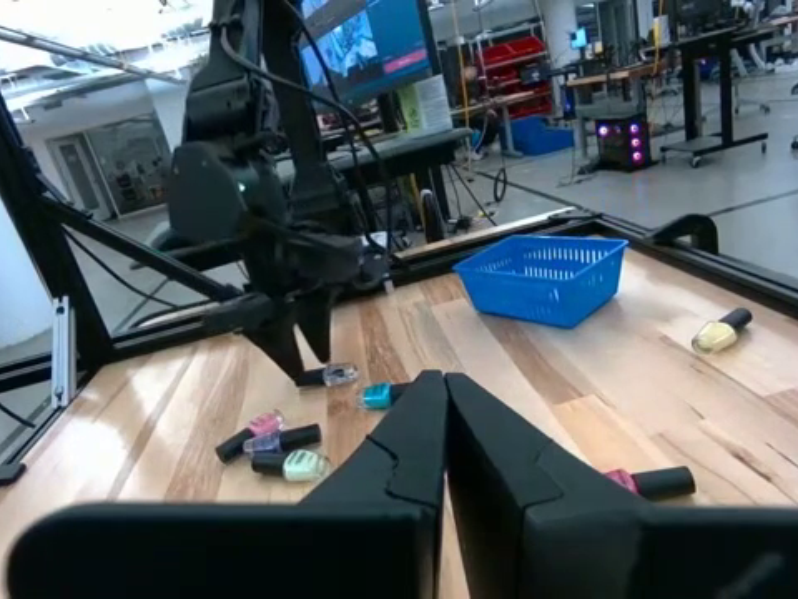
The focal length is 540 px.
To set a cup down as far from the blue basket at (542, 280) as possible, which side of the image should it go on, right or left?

left

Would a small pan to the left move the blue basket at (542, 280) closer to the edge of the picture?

yes

